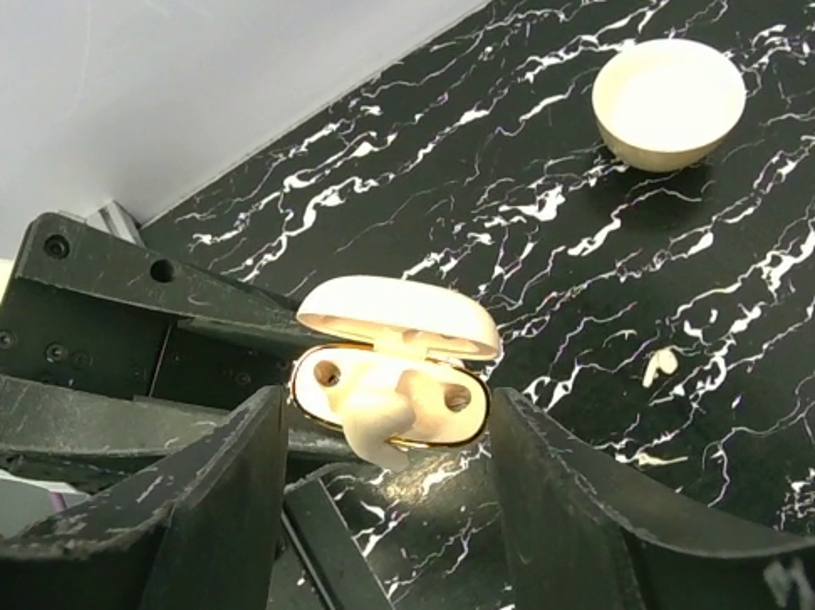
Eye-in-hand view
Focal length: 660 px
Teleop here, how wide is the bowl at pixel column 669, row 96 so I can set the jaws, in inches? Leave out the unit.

4.6

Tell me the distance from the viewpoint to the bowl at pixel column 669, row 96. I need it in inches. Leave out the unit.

22.0

